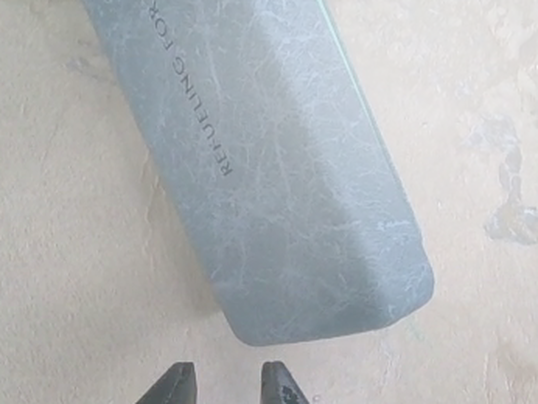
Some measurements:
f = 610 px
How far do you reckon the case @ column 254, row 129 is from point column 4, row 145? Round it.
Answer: 3 inches
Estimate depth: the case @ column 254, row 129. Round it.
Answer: 5 inches
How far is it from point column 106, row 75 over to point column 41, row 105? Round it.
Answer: 1 inch
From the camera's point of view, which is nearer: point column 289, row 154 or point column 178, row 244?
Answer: point column 289, row 154
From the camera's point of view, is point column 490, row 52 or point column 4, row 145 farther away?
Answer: point column 490, row 52
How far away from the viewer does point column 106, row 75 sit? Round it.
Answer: 8 inches
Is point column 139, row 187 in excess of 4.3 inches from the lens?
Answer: yes
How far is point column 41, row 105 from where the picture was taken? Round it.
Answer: 7 inches
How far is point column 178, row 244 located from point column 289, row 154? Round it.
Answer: 3 inches
